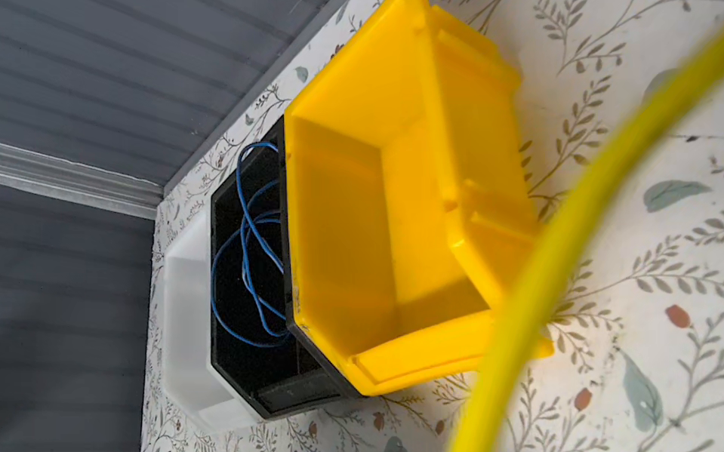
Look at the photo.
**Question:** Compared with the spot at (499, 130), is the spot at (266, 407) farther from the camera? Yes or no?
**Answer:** yes

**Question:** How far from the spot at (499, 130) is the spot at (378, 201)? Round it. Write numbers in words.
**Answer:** eleven centimetres

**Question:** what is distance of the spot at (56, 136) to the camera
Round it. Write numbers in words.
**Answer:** seventy-one centimetres

